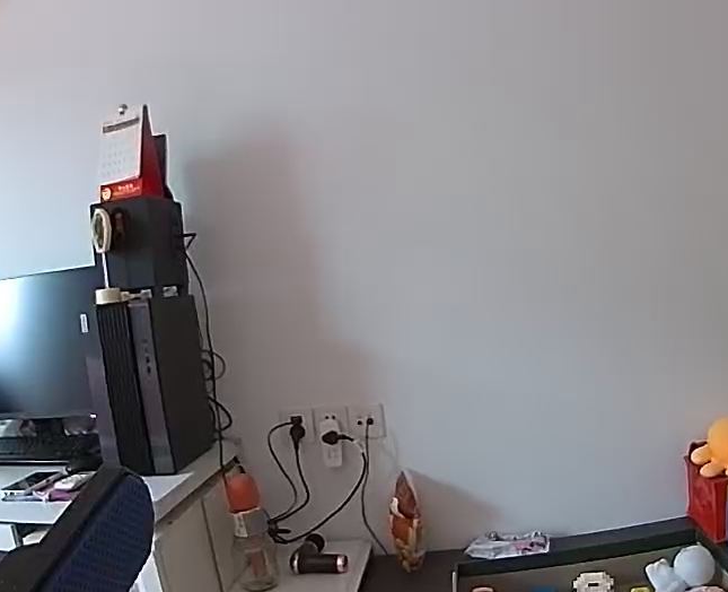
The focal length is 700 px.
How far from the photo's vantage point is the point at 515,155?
161.3cm

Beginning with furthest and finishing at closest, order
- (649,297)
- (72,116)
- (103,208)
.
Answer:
1. (72,116)
2. (649,297)
3. (103,208)

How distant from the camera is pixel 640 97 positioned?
157.3 centimetres

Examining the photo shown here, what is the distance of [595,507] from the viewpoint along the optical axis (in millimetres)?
1593

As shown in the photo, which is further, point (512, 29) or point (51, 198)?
point (51, 198)

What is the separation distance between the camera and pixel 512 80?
5.293 ft

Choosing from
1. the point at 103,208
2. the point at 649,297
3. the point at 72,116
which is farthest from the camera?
the point at 72,116

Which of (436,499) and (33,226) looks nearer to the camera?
(436,499)

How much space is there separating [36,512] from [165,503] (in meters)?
0.265

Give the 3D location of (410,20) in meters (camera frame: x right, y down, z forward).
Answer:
(0.107, -0.687, 1.645)

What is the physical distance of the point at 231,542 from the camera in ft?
4.857

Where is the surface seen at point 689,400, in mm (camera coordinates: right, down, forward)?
(791, 264, 1562)

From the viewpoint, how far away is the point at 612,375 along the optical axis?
5.204ft

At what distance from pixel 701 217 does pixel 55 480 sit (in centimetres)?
161.3

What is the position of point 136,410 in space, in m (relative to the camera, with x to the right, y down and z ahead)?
(-0.475, 0.238, 1.378)

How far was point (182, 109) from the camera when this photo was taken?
1722mm

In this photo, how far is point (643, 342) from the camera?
1.576 metres

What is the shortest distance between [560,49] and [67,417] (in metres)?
1.521

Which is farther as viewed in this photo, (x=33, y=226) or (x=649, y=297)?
(x=33, y=226)

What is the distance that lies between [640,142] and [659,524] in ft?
3.099

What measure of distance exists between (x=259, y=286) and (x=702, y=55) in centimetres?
126.9

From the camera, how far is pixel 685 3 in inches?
61.15

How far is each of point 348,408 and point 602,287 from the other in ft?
2.215
